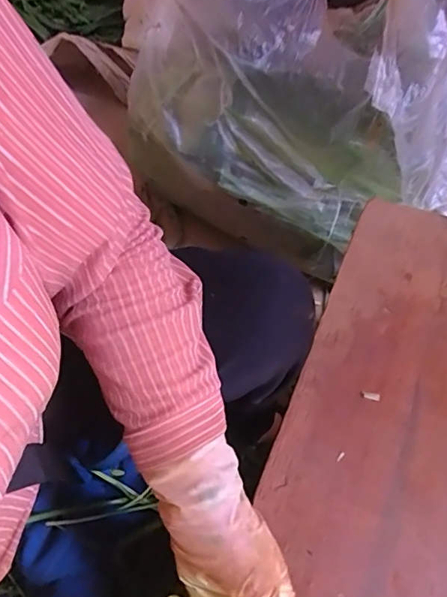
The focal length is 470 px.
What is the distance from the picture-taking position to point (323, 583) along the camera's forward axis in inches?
14.78

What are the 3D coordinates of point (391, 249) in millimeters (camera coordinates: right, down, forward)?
(201, -57, 563)

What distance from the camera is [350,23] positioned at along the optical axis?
0.694m

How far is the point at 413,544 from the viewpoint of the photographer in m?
0.392

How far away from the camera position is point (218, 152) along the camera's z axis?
74.3cm

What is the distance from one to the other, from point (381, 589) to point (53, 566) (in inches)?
13.47

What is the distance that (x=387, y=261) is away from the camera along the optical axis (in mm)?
553

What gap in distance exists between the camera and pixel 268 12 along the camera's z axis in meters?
0.607

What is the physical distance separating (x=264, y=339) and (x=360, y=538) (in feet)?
0.641

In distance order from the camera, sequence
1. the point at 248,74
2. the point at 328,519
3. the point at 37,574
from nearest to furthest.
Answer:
the point at 328,519 → the point at 37,574 → the point at 248,74

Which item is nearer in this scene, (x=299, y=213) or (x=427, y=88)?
(x=427, y=88)

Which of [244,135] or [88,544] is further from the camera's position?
[244,135]

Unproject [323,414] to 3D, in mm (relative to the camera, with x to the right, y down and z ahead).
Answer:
(99, 115, 457)

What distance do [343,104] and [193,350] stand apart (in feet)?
1.484

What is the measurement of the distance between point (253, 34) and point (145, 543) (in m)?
0.629

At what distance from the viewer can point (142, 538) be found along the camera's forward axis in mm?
508

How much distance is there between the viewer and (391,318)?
516mm

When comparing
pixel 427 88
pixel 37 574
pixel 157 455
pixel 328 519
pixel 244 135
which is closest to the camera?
pixel 157 455

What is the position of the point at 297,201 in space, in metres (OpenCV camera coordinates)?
(0.118, -0.155, 0.759)

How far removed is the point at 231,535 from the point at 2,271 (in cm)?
21.4

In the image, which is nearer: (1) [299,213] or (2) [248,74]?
(2) [248,74]

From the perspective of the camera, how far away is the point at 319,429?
0.448 meters

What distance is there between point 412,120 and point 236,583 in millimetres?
539
